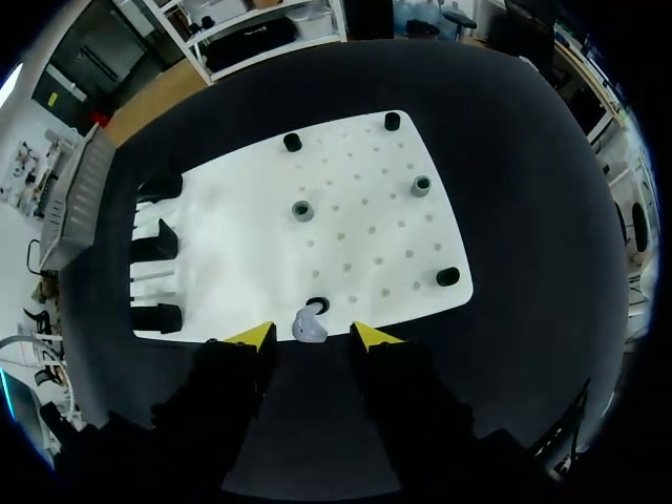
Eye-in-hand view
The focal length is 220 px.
Please estimate how far the white board seen at <347, 201> lies from the small pale earbud seen at <309, 327>. A rough figure will do.
Approximately 8 centimetres
What's the spatial distance between the spot at <385, 121> and the spot at <279, 166>? A rough figure will do.
Approximately 9 centimetres
Depth check: which is nearer the camera, the spot at <438, 230> or the spot at <279, 166>?
The spot at <438, 230>
From the camera, how far is the small pale earbud seen at <309, 327>? A rough figure will do.
Approximately 10 centimetres
which of the white board seen at <347, 201> and the spot at <379, 104> does the camera see from farther away
The spot at <379, 104>
i need the depth for the spot at <309, 58>
A rough figure will do.
Approximately 21 centimetres
What distance is the spot at <385, 121> from the camera at? A rough figure will do.
Approximately 15 centimetres
For this image, determine the depth of the spot at <477, 127>. A rough figure will do.
Approximately 15 centimetres
